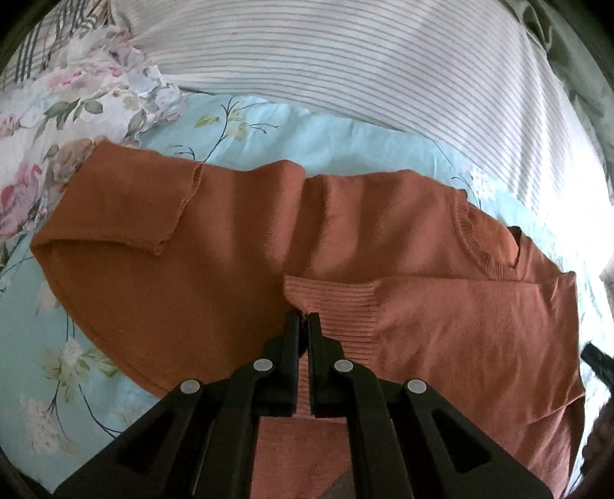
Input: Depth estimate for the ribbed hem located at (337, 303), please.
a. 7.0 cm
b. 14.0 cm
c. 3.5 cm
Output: b. 14.0 cm
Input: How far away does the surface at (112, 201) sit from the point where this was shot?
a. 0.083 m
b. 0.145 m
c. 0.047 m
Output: b. 0.145 m
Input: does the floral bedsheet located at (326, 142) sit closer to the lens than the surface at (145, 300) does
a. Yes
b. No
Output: b. No
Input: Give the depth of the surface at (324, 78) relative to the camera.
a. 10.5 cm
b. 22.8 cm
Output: b. 22.8 cm
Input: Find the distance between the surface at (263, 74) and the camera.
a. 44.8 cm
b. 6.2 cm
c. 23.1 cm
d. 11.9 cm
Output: c. 23.1 cm
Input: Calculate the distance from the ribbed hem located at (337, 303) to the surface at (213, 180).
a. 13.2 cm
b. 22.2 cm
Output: a. 13.2 cm
